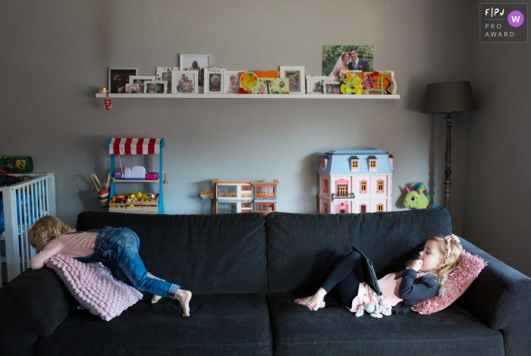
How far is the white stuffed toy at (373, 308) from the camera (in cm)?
221.7
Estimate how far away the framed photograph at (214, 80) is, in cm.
400.0
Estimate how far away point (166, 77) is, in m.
4.004
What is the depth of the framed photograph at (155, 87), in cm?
399.0
